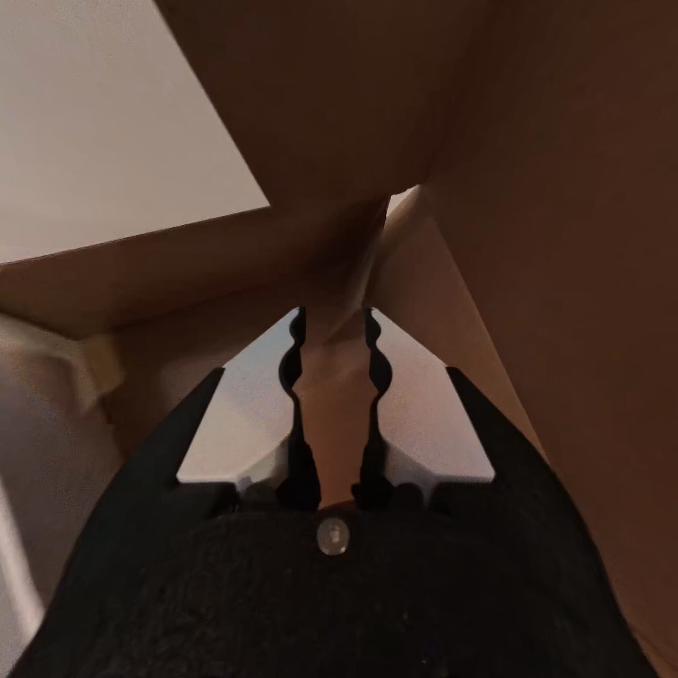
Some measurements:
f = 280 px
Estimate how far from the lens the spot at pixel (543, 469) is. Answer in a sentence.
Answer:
The z-distance from the camera to the spot at pixel (543, 469) is 6.4 centimetres.
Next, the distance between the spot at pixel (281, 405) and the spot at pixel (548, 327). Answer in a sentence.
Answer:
Measured in 3D, the distance from the spot at pixel (281, 405) to the spot at pixel (548, 327) is 12.8 centimetres.
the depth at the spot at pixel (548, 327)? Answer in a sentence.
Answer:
Along the camera's viewing axis, the spot at pixel (548, 327) is 13.3 centimetres out.
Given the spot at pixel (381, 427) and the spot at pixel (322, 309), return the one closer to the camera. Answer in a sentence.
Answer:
In the comparison between the spot at pixel (381, 427) and the spot at pixel (322, 309), the closer to the camera is the spot at pixel (381, 427).
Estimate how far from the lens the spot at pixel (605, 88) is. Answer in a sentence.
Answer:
From the lens, the spot at pixel (605, 88) is about 8.2 centimetres away.
